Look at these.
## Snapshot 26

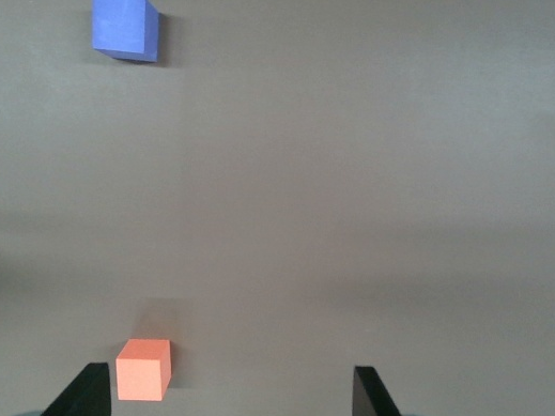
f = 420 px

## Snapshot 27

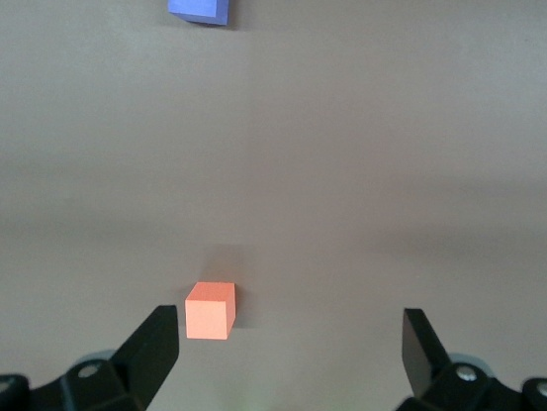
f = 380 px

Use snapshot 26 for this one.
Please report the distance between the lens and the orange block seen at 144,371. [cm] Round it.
56 cm.
